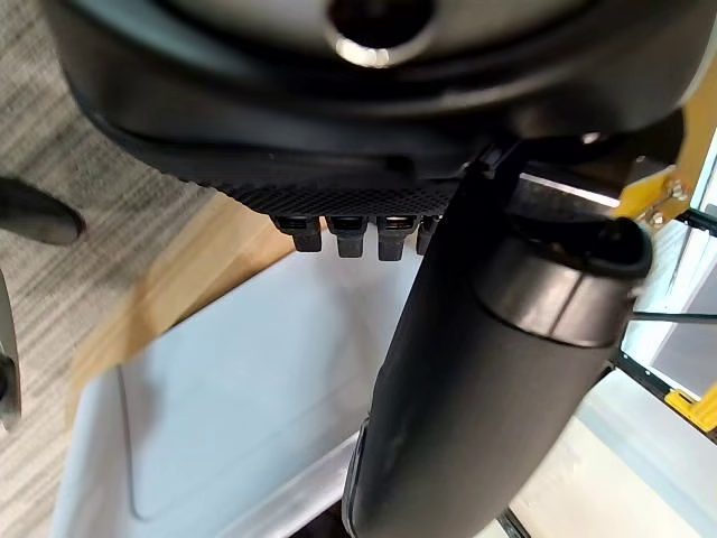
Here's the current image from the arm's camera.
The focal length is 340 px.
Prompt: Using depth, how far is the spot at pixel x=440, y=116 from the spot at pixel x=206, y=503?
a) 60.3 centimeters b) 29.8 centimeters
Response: b

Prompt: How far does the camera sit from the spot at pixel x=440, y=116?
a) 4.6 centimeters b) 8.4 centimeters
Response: a

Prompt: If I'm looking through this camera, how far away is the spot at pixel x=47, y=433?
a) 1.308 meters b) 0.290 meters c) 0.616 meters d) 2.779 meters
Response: c

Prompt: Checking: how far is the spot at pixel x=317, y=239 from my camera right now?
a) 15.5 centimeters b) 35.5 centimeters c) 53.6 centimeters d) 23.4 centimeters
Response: a

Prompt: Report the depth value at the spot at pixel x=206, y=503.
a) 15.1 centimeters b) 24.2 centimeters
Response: b

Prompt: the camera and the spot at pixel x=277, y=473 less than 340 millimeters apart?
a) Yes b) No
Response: a

